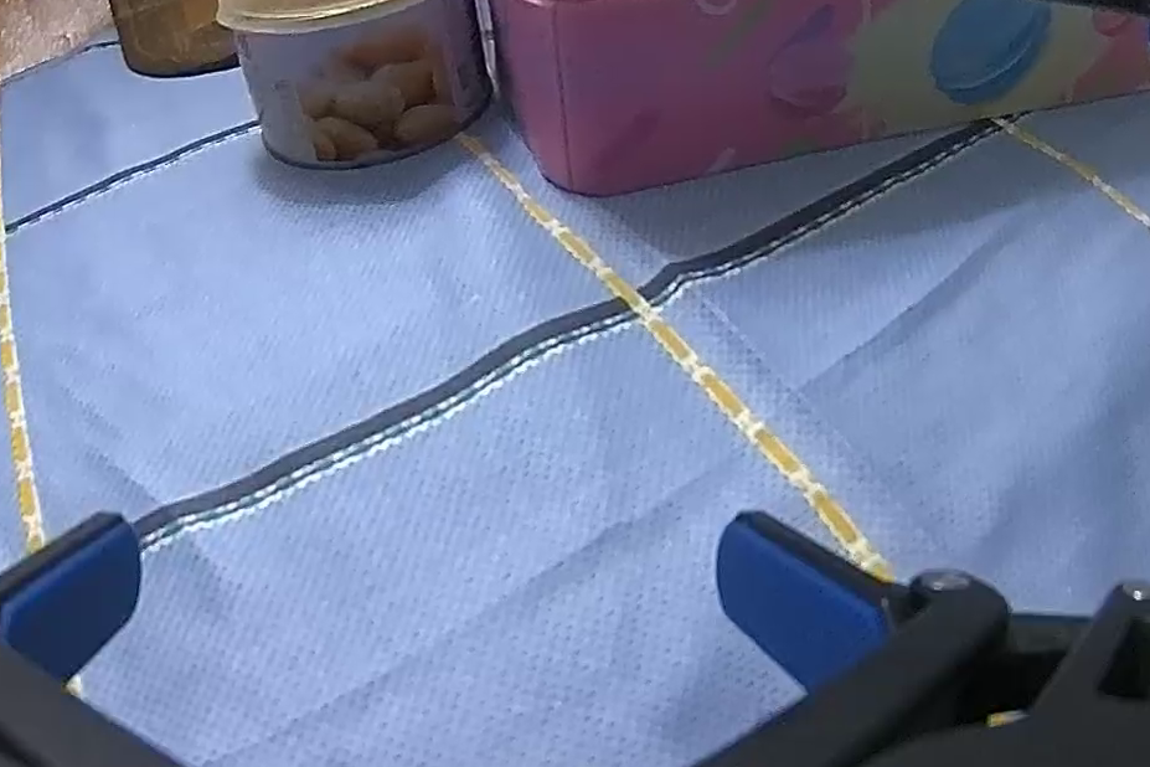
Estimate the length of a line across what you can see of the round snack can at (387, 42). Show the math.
True span: about 7.3 cm
Opposite edges: (244, 75), (475, 22)
Span in pixels = sqrt((475 - 244)^2 + (75 - 22)^2) = 237 px
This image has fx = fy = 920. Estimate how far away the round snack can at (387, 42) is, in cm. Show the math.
Depth = focal length * true span / span in pixels = 920 * 7.3 / 237 = 28.3 cm
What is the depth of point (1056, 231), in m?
0.211
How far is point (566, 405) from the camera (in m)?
0.197
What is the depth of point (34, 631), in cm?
9.6
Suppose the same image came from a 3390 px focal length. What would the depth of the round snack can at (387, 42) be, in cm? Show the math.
Depth = focal length * true span / span in pixels = 3390 * 7.3 / 237 = 104.4 cm
